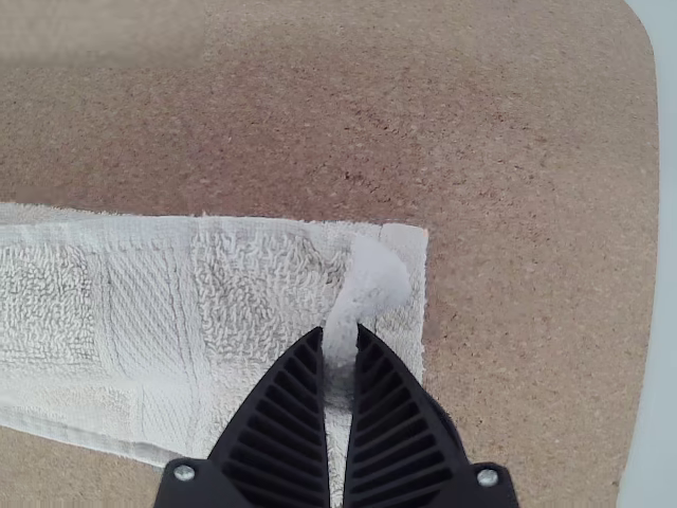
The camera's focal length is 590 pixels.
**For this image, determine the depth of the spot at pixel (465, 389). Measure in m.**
0.200 m

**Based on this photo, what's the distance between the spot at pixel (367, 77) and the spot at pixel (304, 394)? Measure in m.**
0.137 m

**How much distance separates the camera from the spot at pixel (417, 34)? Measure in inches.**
8.6 in

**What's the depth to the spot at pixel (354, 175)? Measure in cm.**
21.0 cm

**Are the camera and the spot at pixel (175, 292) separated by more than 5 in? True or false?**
true

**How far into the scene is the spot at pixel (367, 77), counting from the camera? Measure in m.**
0.216 m

